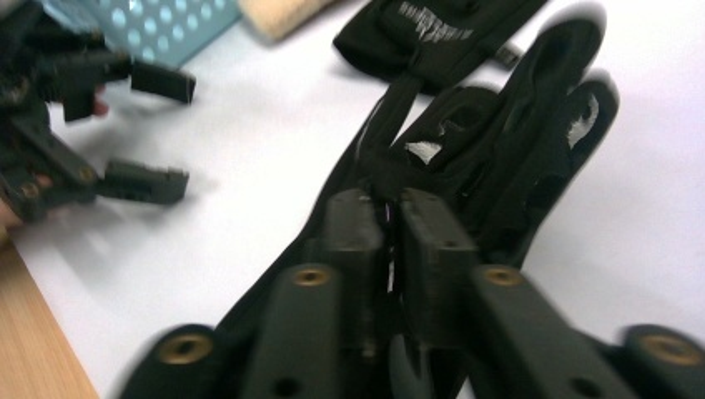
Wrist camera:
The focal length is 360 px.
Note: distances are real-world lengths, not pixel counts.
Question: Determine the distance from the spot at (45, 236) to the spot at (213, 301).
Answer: 137 millimeters.

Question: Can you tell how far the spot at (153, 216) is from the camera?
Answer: 214 millimeters.

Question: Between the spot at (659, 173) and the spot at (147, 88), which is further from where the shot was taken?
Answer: The spot at (147, 88).

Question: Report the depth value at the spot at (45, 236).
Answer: 225 millimeters.

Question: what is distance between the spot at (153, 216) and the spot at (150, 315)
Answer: 61 millimeters.

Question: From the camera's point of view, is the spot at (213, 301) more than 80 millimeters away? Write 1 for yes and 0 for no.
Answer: 1

